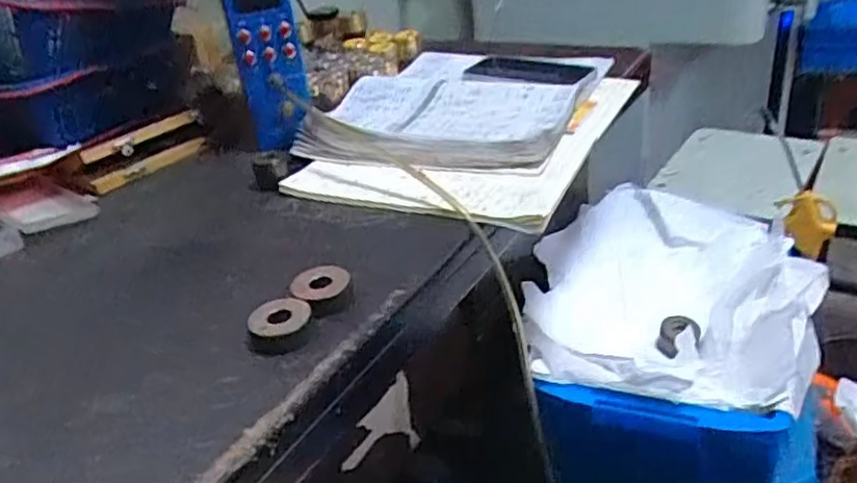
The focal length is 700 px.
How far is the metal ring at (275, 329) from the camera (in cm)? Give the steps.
Edges: (246, 322), (310, 322)
Real size ≈ 4.1 cm
Size in pixels = 310 - 246 = 64 px
Distance = focal length * real size / size in pixels = 700 * 4.1 / 64 = 44.8 cm
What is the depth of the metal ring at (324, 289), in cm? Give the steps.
Edges: (288, 289), (352, 288)
Real size ≈ 4.4 cm
Size in pixels = sqrt((352 - 288)^2 + (289 - 288)^2) = 64 px
Distance = focal length * real size / size in pixels = 700 * 4.4 / 64 = 48.1 cm
